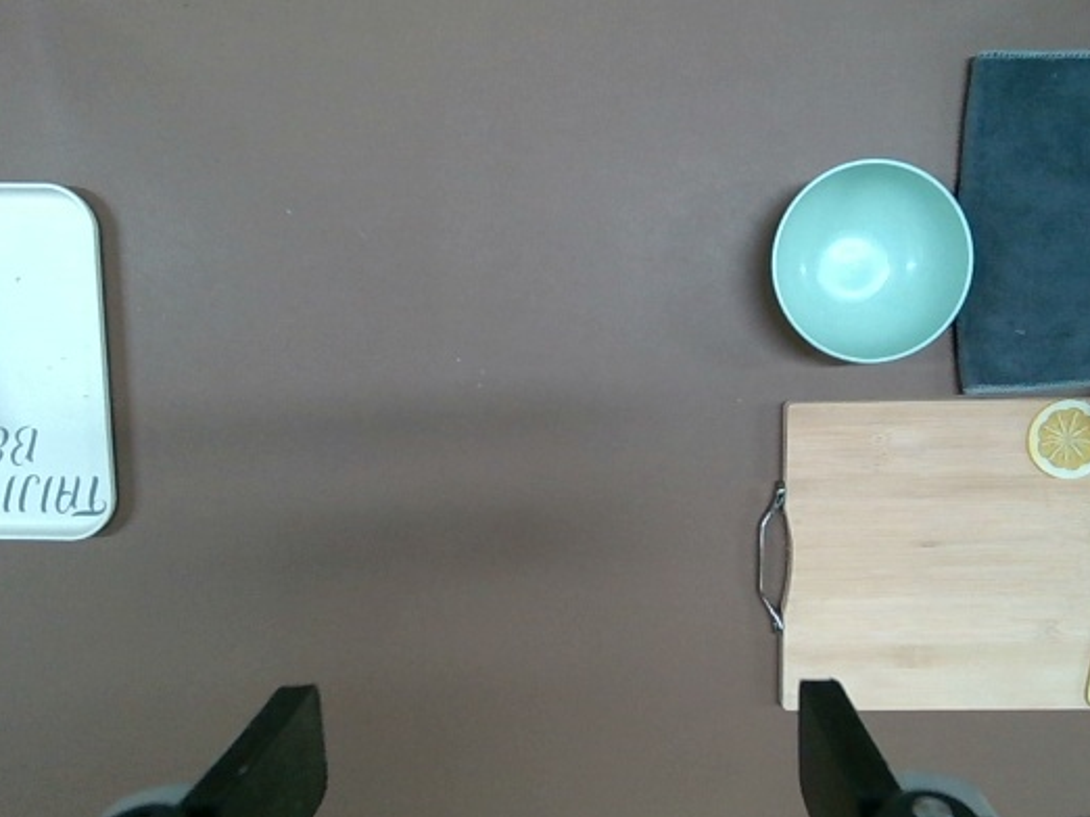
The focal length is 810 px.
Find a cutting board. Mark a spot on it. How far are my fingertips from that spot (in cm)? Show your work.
Where the fingertips would meet: pixel (563, 694), depth: about 16.4 cm
Cutting board: pixel (949, 569), depth: about 59.7 cm
Ahead = object depth - fingertip depth = 59.7 - 16.4 = 43.3 cm
Right of the fingertips: about 25.8 cm
Down from the fingertips: about 6.6 cm
Straight-line distance = sqrt(ahead^2 + right^2 + down^2) = sqrt(43.3^2 + 25.8^2 + 6.6^2) = 50.8 cm
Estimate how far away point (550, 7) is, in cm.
56.9
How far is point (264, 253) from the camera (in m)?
0.59
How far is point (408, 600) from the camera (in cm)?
61.7
